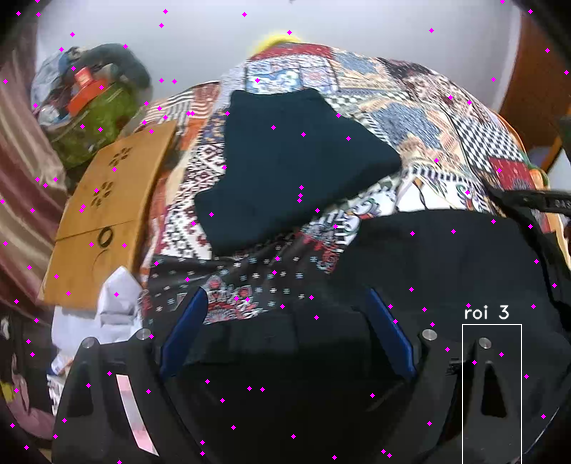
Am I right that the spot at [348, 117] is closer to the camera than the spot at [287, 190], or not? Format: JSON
{"estimate": false}

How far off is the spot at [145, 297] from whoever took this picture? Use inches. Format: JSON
{"estimate_in": 8.1}

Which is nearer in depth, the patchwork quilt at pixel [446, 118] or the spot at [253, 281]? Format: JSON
{"estimate": "spot at [253, 281]"}

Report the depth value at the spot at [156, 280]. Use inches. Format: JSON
{"estimate_in": 8.6}

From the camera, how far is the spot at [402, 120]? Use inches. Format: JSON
{"estimate_in": 10.4}

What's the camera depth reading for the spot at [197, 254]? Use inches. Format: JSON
{"estimate_in": 9.8}

